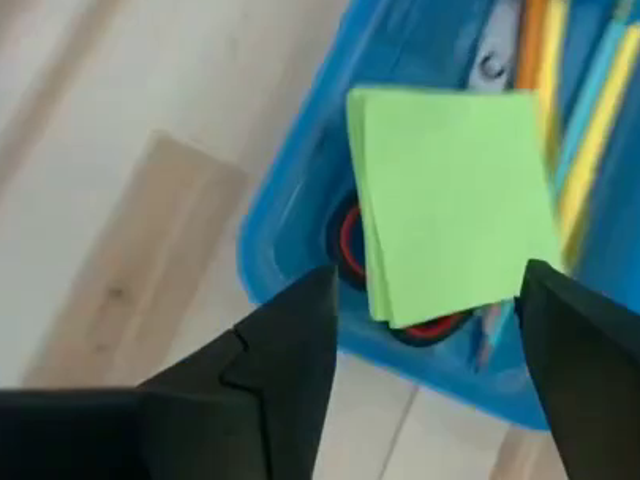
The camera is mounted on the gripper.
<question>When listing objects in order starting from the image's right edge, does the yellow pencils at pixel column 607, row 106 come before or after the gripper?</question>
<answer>before</answer>
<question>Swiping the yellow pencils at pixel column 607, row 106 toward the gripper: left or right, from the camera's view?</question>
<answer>left</answer>
